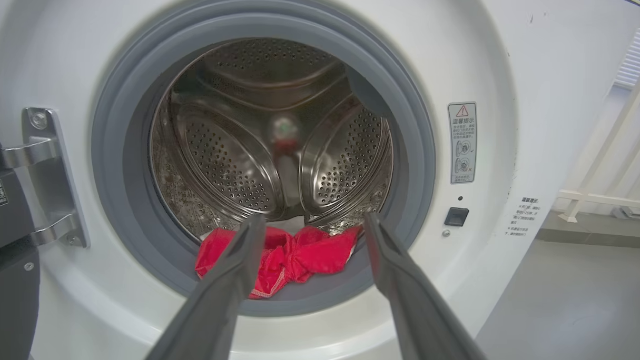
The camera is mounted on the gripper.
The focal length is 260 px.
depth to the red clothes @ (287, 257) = 343 millimeters
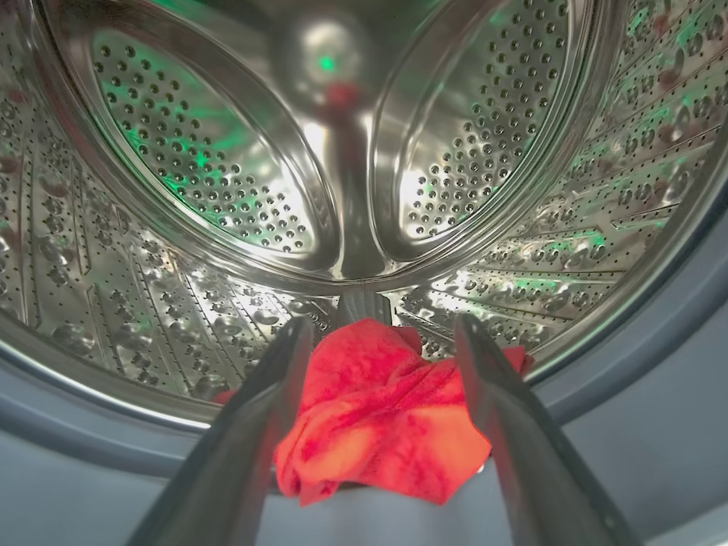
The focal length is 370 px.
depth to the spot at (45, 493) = 148 millimeters
